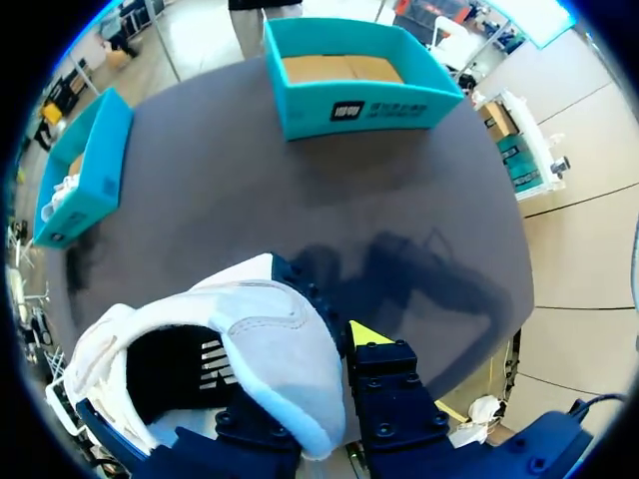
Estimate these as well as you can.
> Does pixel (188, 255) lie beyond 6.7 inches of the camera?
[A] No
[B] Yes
B
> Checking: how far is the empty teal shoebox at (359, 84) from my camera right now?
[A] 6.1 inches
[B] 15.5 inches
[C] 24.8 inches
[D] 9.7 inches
D
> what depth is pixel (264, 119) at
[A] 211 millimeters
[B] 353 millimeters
B
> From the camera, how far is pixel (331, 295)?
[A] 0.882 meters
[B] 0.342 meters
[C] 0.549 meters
B
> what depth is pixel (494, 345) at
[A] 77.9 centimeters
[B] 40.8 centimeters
B
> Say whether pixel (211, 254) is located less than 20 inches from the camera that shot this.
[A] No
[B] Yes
B
